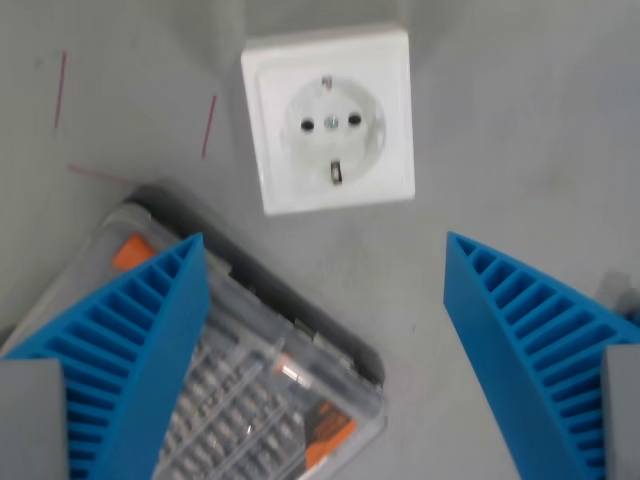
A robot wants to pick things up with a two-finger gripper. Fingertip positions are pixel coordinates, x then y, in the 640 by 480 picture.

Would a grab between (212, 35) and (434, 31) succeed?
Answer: Yes

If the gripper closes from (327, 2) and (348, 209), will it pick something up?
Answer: Yes

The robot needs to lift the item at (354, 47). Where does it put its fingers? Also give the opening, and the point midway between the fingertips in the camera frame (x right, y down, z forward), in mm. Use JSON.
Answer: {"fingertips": [[231, 125], [427, 103]], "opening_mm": 83, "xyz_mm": [2, -55, 254]}

